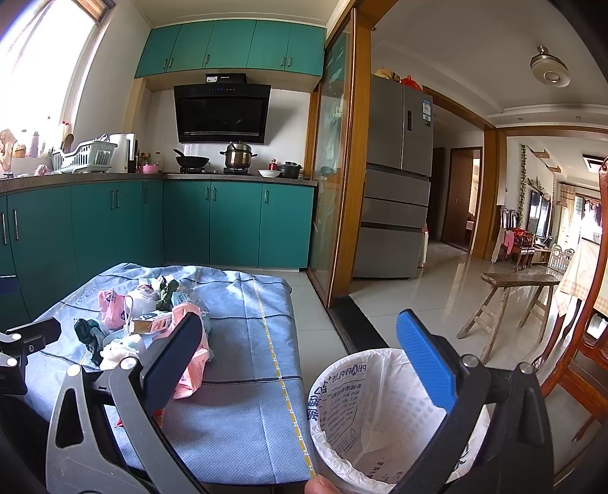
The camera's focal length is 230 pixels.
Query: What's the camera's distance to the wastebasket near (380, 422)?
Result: 0.37 metres
